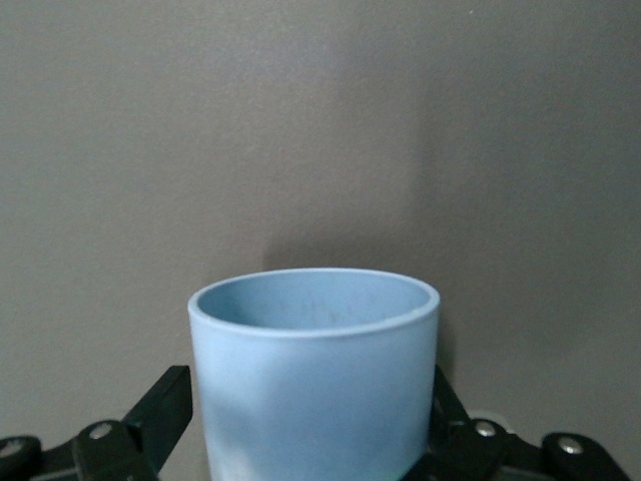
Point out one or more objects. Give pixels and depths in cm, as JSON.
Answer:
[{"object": "cup", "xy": [315, 372], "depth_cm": 9.8}]

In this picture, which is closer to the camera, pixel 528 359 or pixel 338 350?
pixel 338 350

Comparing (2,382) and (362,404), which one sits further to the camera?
(2,382)

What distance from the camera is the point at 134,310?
17.2 cm

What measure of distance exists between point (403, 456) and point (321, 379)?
0.038 meters

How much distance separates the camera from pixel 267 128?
6.62 inches

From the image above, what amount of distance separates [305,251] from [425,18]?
11.1 cm

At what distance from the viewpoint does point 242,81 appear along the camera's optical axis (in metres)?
0.169

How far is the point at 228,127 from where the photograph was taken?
0.556 ft

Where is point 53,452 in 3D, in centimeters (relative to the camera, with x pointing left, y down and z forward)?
(7.3, 5.7, 10.4)

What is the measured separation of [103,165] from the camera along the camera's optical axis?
0.569 feet

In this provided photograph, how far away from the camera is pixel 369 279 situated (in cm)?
15.1

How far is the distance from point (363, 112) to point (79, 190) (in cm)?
13.2

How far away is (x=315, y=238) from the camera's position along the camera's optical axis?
166 millimetres

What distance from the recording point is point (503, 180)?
0.525 feet

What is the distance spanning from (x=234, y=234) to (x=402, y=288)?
7.5 cm

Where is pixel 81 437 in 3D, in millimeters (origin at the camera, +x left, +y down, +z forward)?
(65, 53, 104)

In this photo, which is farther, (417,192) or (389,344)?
(417,192)
